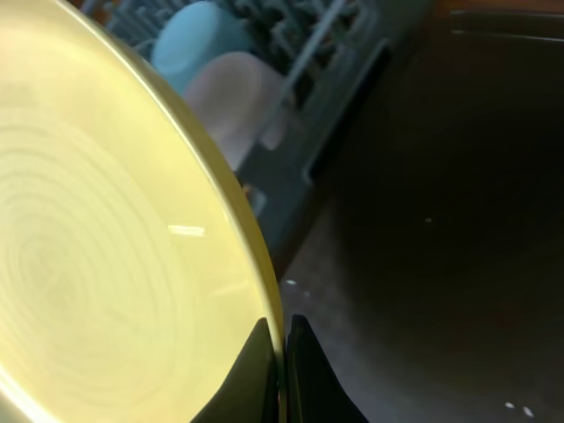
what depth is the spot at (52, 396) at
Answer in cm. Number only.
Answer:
15.6
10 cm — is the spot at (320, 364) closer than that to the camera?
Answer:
Yes.
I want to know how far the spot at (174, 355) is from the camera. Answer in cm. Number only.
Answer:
12.6
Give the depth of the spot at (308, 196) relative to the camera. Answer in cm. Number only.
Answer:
35.1
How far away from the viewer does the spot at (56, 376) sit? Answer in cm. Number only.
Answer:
15.2
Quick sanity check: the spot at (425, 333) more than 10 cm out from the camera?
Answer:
Yes.
